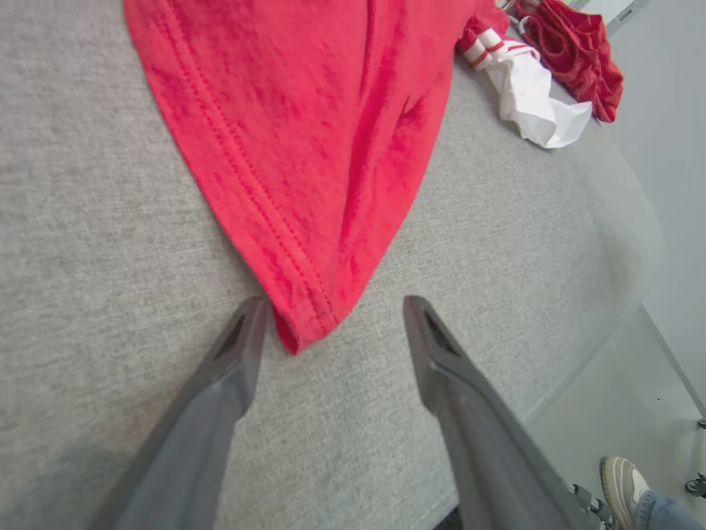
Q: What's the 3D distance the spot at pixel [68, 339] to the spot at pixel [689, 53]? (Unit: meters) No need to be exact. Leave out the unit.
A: 1.27
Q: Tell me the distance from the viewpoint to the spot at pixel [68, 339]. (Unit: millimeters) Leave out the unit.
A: 79
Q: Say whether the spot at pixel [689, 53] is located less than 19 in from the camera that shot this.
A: no
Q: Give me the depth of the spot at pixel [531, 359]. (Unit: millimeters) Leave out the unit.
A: 186
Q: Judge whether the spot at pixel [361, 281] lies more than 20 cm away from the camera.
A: no
